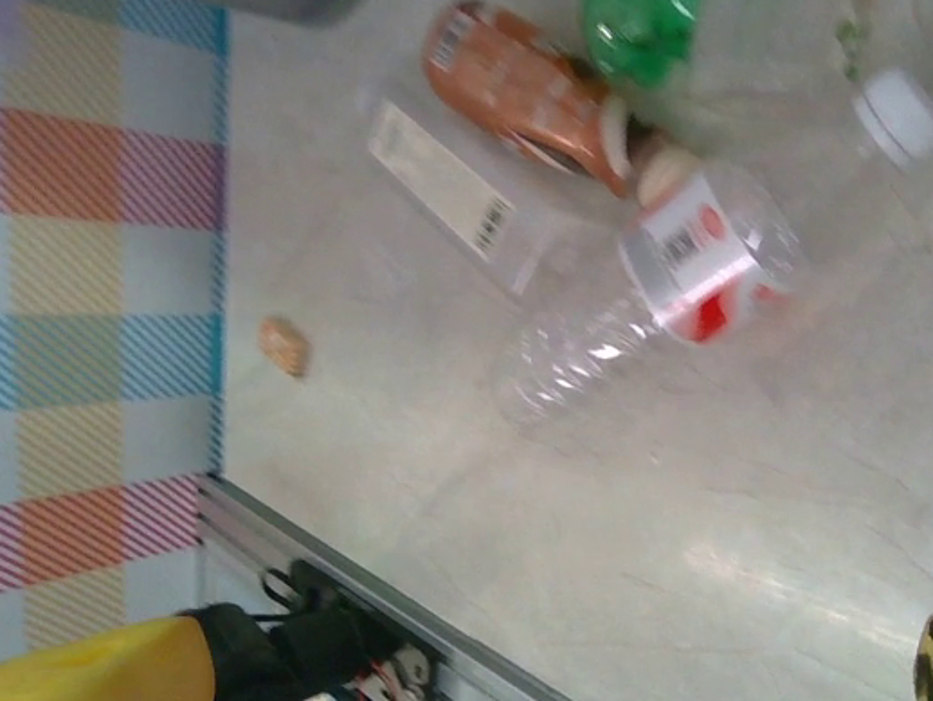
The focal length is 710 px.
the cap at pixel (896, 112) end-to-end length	3.3 cm
